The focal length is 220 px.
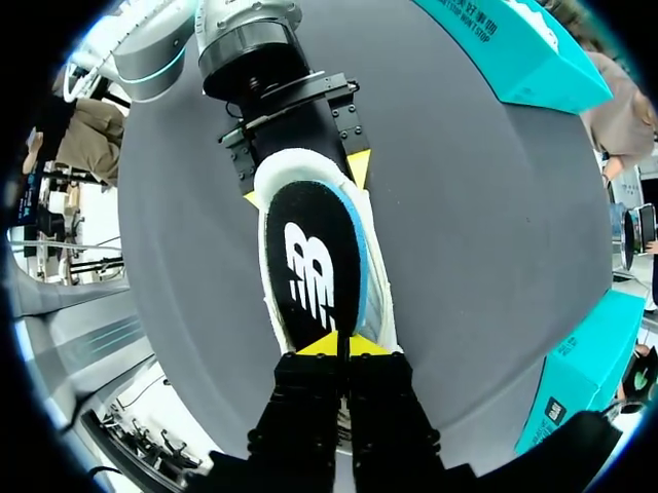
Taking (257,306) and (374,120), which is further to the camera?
(257,306)

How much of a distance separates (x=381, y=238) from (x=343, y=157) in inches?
3.61

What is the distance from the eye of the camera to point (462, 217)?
8.09 inches

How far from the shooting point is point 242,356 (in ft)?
0.748

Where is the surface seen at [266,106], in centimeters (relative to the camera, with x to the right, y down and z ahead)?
(-6.6, -12.2, 14.1)

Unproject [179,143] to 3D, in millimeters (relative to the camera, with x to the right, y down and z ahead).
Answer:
(-238, -157, 210)

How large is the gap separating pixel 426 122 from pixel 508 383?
0.389 meters

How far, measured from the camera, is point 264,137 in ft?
0.678

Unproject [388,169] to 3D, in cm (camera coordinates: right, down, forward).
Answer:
(4.3, -8.4, 20.5)

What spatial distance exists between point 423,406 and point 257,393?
0.741 feet

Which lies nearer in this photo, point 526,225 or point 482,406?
point 526,225

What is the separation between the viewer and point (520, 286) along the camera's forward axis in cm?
20.7

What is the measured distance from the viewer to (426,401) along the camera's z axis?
0.731 ft

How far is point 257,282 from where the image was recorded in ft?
0.718

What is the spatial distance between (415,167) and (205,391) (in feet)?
1.425

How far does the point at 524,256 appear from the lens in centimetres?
20.5

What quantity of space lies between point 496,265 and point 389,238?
13.5 cm

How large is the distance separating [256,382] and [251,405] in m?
0.055

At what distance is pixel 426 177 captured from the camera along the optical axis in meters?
0.204

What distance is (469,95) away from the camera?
0.191 m

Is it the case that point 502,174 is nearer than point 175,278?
Yes
